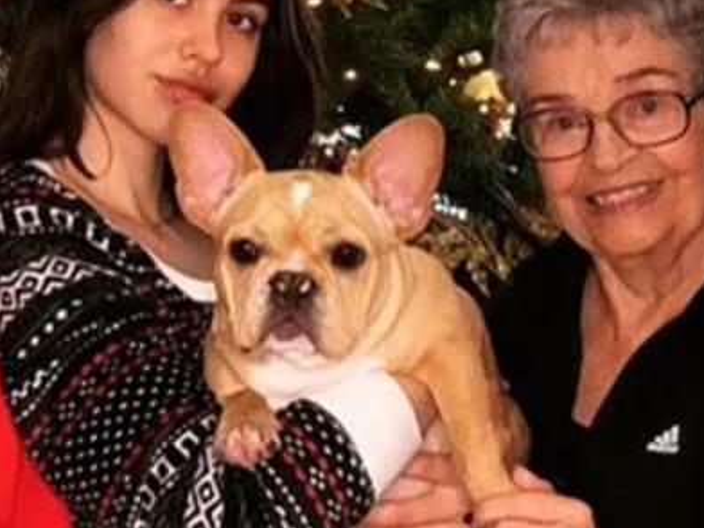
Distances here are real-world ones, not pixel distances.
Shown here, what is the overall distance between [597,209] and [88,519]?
0.52 metres

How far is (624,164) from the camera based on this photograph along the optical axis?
186 centimetres

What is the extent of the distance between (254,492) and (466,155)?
1.59m

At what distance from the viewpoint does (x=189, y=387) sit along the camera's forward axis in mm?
1762

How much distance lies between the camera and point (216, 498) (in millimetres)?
1681

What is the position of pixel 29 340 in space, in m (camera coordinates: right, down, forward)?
(-0.25, 0.06, 1.72)

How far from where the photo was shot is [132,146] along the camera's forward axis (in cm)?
195

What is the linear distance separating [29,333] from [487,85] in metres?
1.60

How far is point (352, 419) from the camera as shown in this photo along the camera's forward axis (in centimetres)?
179

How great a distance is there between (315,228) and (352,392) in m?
0.15

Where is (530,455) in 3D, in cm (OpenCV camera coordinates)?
(16, 18, 197)

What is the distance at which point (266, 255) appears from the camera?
1.86 m

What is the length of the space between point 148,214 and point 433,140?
270 mm

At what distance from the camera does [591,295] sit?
2.04 meters

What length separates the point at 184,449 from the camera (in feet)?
5.56

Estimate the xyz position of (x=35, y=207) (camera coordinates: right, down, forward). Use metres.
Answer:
(-0.26, -0.05, 1.80)

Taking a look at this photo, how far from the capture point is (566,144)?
1892 millimetres

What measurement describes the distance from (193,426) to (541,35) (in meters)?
0.48
